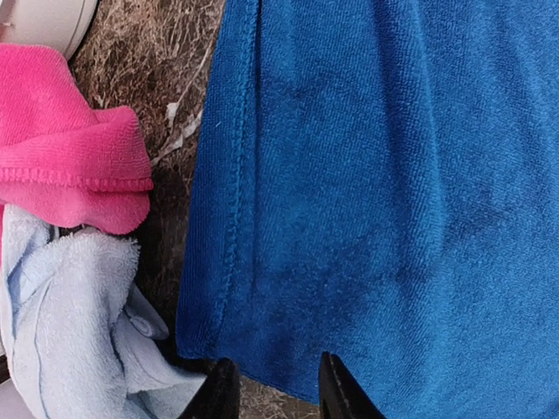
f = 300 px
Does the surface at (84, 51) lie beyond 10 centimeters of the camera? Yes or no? yes
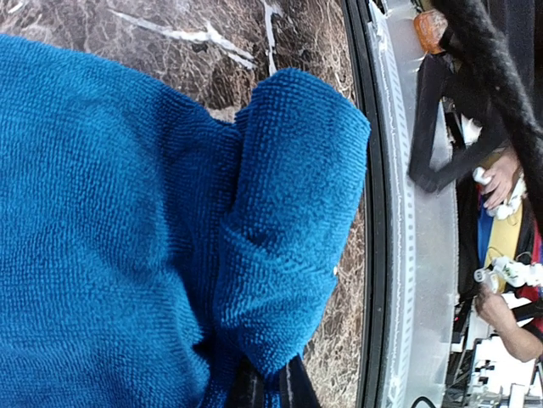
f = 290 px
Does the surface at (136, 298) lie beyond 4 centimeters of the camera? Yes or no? yes
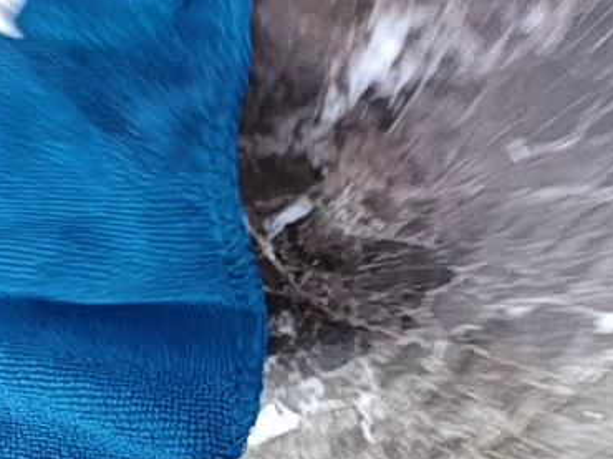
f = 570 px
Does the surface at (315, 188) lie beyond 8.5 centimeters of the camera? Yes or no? yes
